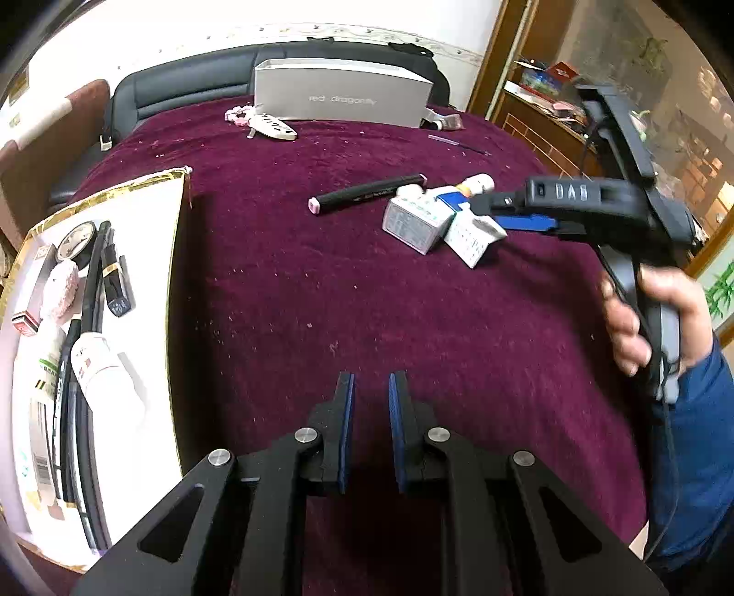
1. quick q: the spot at <241, 185> farther from cam than the spot at <136, 299>? (Y/N)
Y.
2. Depth order question: does the spot at <296, 245> come after the spot at <144, 338> going away from the camera? (Y/N)
Y.
3. is the spot at <474, 367> nearer to camera compared to the spot at <312, 549>
(Y/N)
N.
4. Estimate the distance from the camera to the spot at <224, 289>. Give it in inches. Digits only.
7.4
